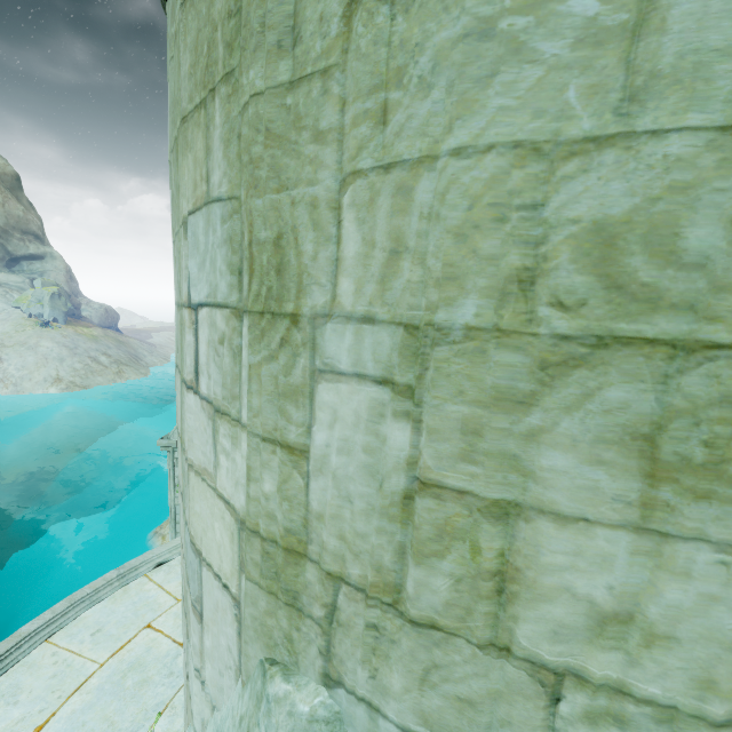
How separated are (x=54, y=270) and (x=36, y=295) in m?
10.7

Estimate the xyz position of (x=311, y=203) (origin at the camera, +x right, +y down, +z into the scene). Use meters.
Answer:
(-0.15, -0.46, 1.02)

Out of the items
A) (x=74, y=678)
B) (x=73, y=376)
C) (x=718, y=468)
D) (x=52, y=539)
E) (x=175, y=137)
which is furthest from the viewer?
(x=73, y=376)

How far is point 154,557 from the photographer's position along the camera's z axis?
8.18 m

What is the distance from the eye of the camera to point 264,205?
112cm

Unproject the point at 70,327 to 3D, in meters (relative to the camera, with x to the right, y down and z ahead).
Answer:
(-38.04, -4.93, 47.09)

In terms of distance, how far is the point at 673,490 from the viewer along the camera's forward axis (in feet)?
2.43

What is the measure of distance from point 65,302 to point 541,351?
61908 mm

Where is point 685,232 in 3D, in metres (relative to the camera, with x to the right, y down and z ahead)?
(0.59, -0.25, 0.68)

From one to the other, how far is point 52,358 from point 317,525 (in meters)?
53.2

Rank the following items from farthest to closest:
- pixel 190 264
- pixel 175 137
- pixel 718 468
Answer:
1. pixel 175 137
2. pixel 190 264
3. pixel 718 468

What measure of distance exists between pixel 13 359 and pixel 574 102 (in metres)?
54.3

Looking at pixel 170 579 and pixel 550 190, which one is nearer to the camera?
pixel 550 190

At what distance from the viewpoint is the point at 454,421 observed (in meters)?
0.87

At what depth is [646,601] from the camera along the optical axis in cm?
78

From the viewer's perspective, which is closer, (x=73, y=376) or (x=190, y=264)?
(x=190, y=264)

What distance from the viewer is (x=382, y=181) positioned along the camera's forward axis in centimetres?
90

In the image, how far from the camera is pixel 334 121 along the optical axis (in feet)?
3.15

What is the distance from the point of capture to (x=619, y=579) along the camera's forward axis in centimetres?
79

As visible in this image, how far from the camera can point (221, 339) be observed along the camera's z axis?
4.60 ft

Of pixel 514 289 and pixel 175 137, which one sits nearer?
pixel 514 289

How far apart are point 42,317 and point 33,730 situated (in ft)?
180

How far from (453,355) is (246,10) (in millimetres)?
1202
